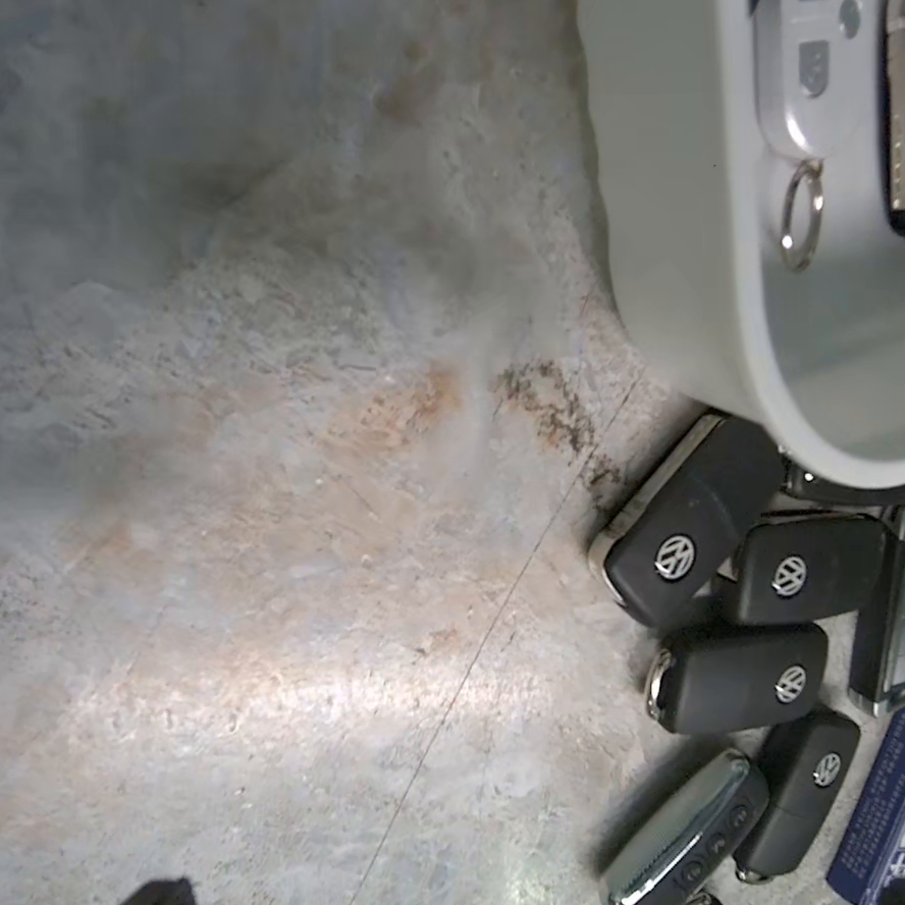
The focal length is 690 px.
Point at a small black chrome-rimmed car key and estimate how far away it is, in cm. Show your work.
Position in the image: (807, 754)
Edge pixels: (747, 881), (827, 710)
Apparent size = √((827 − 747)² + (881 − 710)²) = 189 px
Actual size ≈ 6.8 cm
Depth = focal length × actual size ÷ apparent size = 690 × 6.8 ÷ 189 = 24.8 cm
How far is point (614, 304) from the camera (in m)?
0.182
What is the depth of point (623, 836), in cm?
23.9
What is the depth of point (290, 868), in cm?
18.5
